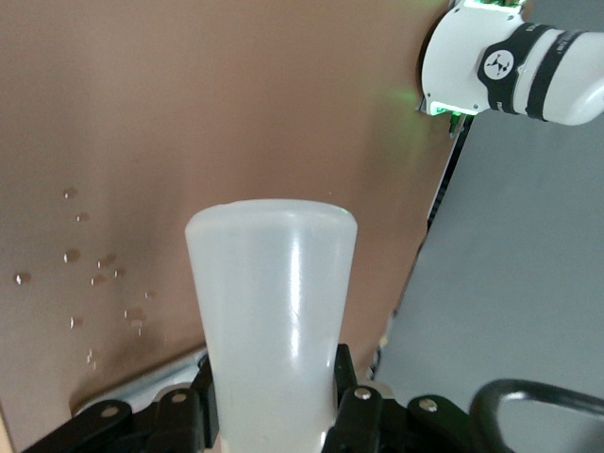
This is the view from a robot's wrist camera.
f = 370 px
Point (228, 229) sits 119 mm from the camera.
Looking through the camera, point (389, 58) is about 520 mm away.
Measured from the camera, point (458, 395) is 1569 mm away.
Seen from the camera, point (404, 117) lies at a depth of 615 mm.
